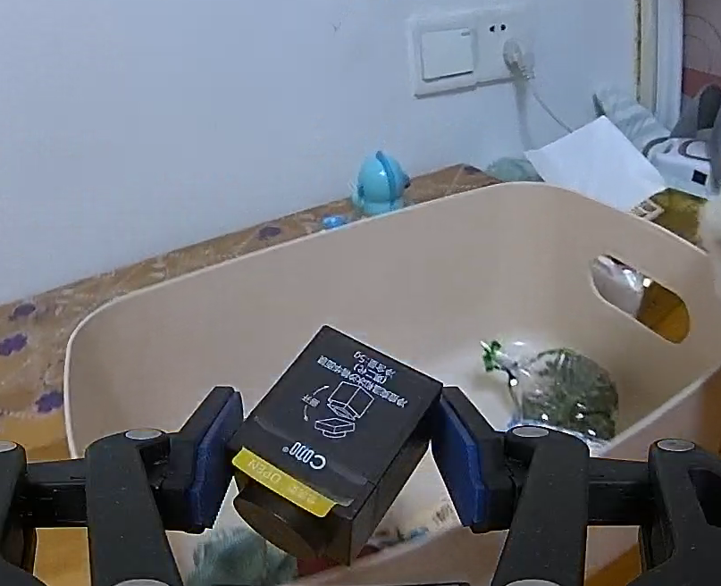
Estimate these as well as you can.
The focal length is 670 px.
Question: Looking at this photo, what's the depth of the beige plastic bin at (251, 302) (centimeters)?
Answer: 35.6 centimeters or so.

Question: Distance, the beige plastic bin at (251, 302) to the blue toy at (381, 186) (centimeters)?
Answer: Approximately 28.0 centimeters.

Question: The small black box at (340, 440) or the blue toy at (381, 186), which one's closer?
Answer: Closer: the small black box

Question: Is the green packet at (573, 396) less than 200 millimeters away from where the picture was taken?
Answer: No

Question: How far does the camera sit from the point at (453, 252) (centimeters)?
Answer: It's about 40.3 centimeters away.

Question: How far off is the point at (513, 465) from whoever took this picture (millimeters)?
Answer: That's 108 millimeters.

